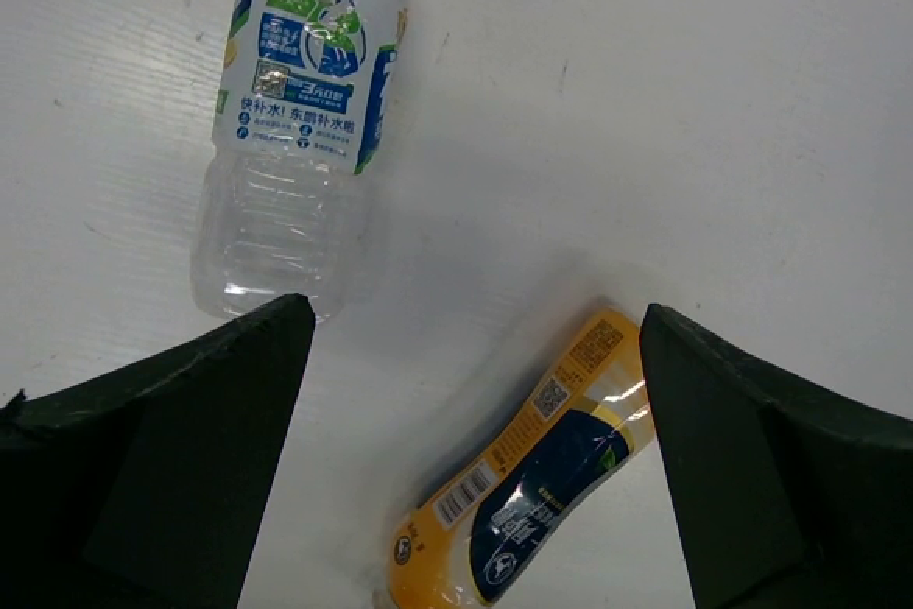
My fingers vs the labelled bottle located at (320, 17): how far apart, left to right?
a. 6.0 cm to the right b. 6.0 cm to the left
-> b
What's the forward offset of the labelled bottle located at (320, 17) from the fingertips along the tool axis?
a. 7.6 cm b. 19.6 cm c. 31.5 cm d. 12.2 cm
-> d
